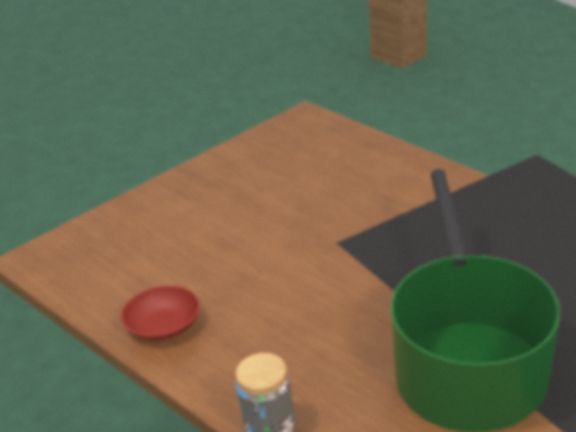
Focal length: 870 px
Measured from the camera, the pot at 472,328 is 112.8 centimeters away.
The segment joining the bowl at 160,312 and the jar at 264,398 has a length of 30.6 centimeters.
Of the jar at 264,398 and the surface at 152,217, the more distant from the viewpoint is the surface at 152,217.
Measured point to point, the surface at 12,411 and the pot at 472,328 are 149.2 centimeters apart.
